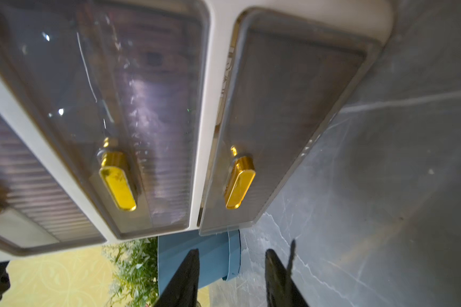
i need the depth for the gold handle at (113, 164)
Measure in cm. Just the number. 9.6
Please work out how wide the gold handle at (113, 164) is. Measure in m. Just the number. 0.015
